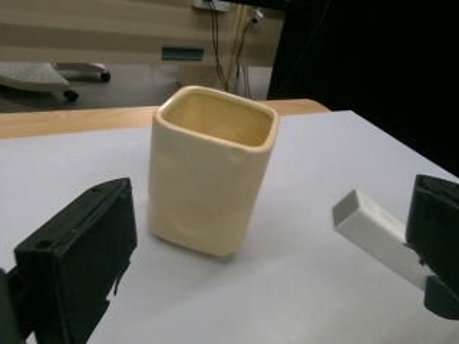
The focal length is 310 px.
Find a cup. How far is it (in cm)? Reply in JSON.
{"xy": [211, 168], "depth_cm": 20.2}
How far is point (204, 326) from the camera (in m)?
0.210
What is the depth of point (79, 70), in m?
1.838
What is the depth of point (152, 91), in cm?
196.0
